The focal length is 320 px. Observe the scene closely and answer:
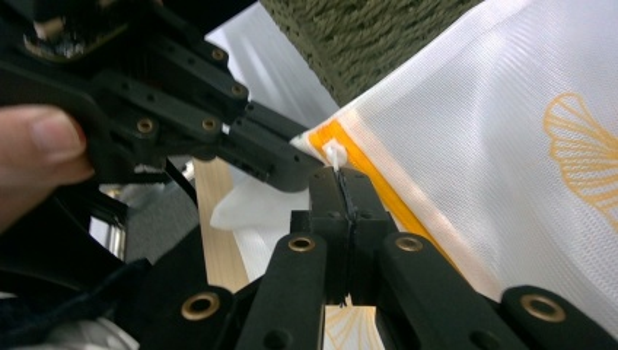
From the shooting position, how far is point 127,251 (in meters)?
1.303

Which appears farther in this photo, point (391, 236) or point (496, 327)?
point (391, 236)

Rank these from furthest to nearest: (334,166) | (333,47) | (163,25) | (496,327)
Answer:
1. (333,47)
2. (163,25)
3. (334,166)
4. (496,327)

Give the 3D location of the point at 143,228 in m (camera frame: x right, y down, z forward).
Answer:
(-0.694, 0.223, 1.333)

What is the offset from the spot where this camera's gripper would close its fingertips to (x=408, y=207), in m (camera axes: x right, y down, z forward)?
(0.034, 0.005, 0.021)

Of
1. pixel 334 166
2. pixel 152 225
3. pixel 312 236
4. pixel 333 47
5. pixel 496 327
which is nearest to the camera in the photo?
pixel 496 327

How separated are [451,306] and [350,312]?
0.302ft

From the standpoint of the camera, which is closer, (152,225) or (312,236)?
(312,236)

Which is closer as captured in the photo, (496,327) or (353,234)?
(496,327)

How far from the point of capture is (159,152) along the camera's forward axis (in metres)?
0.122

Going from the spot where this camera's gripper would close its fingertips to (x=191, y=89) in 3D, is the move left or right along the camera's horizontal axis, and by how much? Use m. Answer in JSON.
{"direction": "left", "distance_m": 0.060}

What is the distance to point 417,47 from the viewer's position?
0.185 m

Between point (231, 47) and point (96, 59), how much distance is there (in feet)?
0.803

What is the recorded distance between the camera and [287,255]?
0.066 metres

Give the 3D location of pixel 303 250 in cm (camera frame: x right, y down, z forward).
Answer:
(-0.1, 1.6, 6.7)

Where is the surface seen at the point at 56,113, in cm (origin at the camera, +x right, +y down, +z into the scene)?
(-9.1, -2.3, 11.3)

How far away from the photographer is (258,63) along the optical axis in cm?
30.0

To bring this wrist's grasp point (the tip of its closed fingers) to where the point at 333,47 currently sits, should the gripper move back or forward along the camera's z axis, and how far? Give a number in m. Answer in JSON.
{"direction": "forward", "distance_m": 0.055}

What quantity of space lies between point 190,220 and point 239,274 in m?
1.112

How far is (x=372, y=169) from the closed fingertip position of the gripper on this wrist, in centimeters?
2.6

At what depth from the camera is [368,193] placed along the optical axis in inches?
3.44

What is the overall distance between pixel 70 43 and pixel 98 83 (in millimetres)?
17

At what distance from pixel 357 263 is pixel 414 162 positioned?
6.9 cm

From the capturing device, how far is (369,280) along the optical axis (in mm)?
78

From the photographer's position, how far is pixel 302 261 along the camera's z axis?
0.064 m

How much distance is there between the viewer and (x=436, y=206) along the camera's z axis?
0.133 m
